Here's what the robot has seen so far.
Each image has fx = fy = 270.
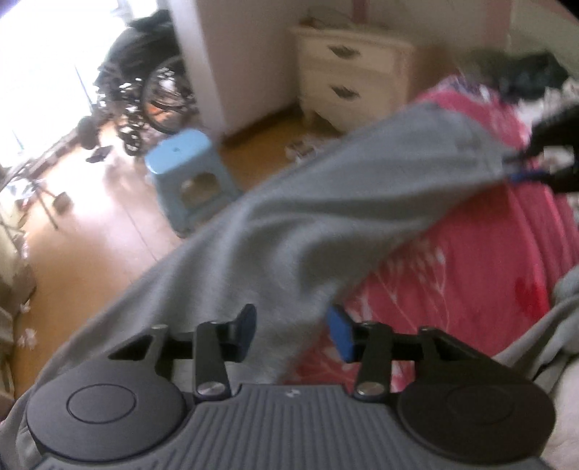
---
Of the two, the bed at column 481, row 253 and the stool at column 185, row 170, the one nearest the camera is the bed.
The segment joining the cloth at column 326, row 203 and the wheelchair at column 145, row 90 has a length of 138.0 cm.
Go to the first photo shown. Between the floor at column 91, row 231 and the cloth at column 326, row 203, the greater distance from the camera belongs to the floor.
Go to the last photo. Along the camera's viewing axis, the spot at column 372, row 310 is 22.1 cm out.
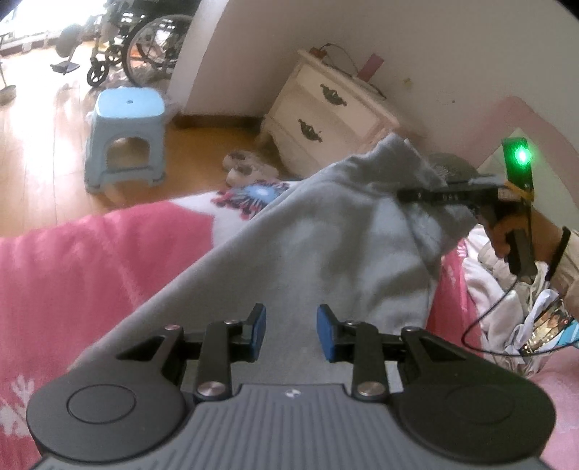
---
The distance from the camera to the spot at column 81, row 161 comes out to 75.8 cm.
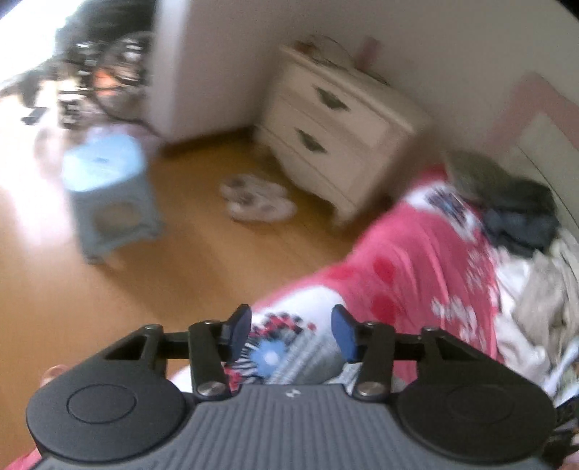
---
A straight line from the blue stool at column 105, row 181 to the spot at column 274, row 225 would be 62.2 cm long.
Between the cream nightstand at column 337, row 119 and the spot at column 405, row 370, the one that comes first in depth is the spot at column 405, row 370.
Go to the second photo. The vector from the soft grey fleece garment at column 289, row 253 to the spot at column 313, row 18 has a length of 119.6 cm.
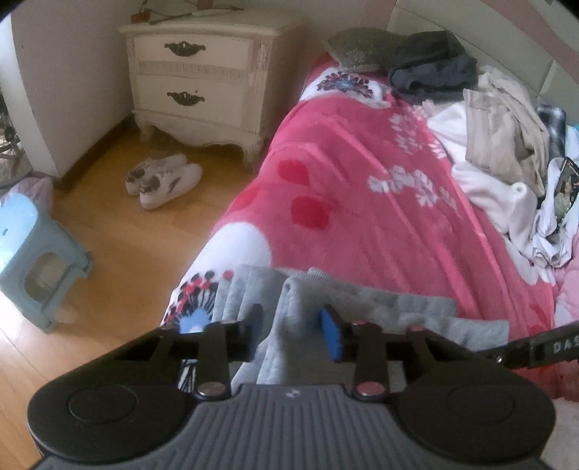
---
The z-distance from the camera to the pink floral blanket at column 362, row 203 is 32.4 cm.
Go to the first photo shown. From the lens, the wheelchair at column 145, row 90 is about 111.0 cm away.
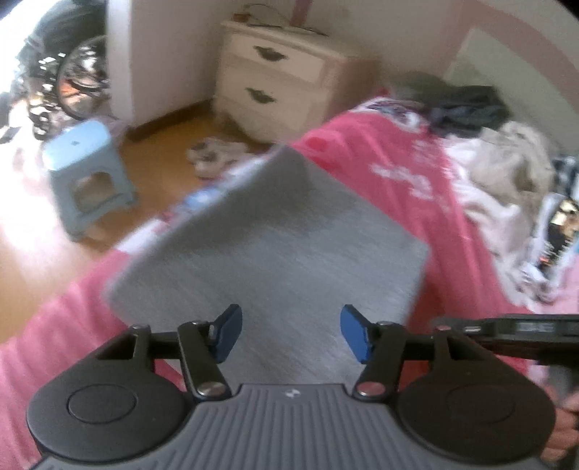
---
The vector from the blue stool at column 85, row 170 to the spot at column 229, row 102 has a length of 68.0 cm.
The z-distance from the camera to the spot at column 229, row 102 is 104.0 cm.
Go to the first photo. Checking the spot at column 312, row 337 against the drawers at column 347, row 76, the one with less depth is the spot at column 312, row 337.
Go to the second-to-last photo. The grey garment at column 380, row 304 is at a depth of 21.3 cm.
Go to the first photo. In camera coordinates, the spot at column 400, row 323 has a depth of 21.3 cm.
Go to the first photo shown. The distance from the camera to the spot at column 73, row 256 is 98.7 cm.
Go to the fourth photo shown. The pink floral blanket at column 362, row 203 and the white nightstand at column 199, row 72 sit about 69.5 cm from each other.
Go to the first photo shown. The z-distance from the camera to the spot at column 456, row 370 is 6.0 cm.
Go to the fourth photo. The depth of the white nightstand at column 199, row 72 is 66.4 cm.
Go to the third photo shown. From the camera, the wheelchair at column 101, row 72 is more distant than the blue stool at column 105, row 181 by 25.2 cm.
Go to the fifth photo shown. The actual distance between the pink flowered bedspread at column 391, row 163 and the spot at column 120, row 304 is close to 45.2 cm.
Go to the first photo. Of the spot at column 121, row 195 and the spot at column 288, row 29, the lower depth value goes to the spot at column 288, row 29.
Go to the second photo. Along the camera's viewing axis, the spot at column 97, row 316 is 15.4 cm out.
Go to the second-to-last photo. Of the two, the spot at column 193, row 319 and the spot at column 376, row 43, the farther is the spot at column 376, row 43.
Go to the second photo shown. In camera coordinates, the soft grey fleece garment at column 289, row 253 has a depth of 24.4 cm.
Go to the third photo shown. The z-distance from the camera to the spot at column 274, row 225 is 102.2 cm.
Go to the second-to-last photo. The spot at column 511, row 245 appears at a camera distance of 36.8 cm.
